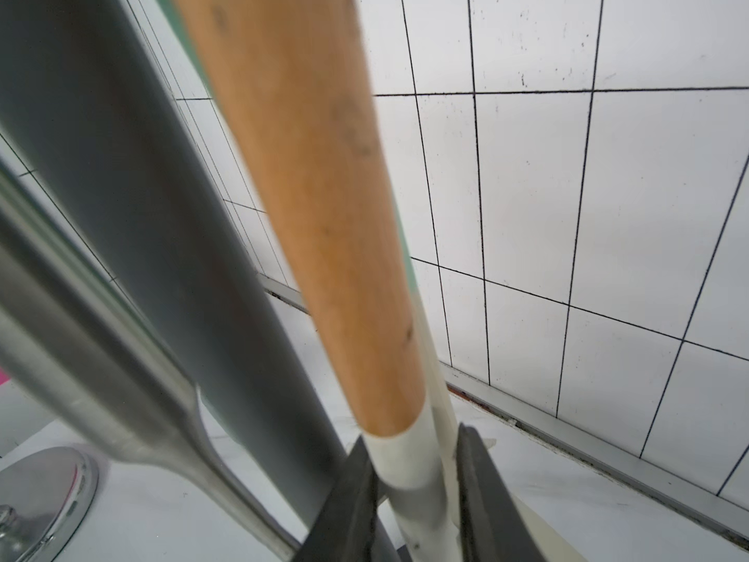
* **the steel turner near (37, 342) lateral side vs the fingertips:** left
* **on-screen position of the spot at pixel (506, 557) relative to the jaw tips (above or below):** below
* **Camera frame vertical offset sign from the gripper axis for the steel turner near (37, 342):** up
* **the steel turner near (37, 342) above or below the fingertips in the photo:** above
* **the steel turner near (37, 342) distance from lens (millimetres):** 67
